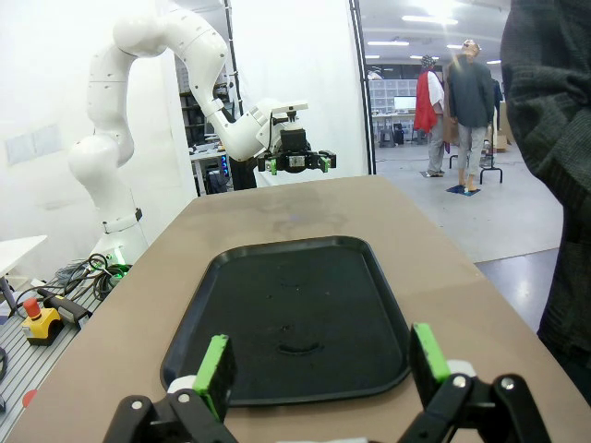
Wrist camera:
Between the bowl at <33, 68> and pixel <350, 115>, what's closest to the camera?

I can't tell, because I don't see any bowl.

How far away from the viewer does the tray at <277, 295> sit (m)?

It's roughly 0.45 m from the lens.

